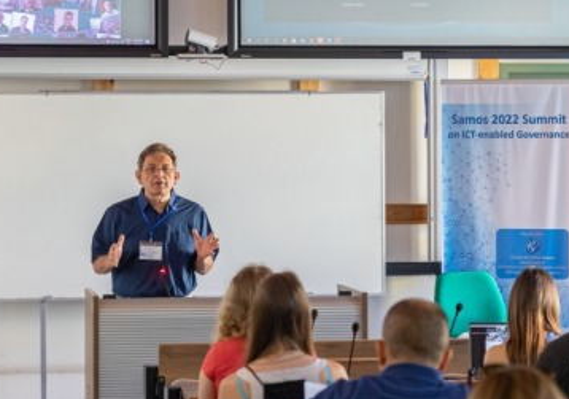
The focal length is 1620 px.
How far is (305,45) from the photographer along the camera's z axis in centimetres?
920

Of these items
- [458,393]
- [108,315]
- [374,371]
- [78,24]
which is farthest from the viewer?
[78,24]

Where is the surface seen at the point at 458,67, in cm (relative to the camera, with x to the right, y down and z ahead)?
(107, -81, 990)

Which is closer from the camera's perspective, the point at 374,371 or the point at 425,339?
the point at 425,339

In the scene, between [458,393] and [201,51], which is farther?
[201,51]

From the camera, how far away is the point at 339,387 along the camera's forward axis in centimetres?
366

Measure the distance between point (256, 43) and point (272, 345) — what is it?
15.4 feet

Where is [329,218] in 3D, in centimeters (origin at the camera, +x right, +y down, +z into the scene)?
(27, 11, 962)

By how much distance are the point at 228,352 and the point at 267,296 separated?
610mm

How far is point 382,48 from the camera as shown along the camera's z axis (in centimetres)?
927

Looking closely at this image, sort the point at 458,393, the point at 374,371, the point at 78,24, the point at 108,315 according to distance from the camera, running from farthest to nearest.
the point at 78,24, the point at 108,315, the point at 374,371, the point at 458,393

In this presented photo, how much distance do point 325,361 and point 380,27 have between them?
4835mm

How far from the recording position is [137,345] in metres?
7.21

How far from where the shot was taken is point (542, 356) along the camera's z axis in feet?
15.5

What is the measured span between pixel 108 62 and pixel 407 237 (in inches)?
83.3

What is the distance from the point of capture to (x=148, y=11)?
29.8 ft

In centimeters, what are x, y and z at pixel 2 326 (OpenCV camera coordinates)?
(-167, 75, 961)

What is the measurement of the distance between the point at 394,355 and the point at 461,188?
18.8 ft

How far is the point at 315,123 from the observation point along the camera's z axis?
959 centimetres

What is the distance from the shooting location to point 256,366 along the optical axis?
15.1 ft

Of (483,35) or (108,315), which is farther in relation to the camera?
(483,35)

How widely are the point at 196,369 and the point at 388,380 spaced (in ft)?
9.06

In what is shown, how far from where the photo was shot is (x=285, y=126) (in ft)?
31.4
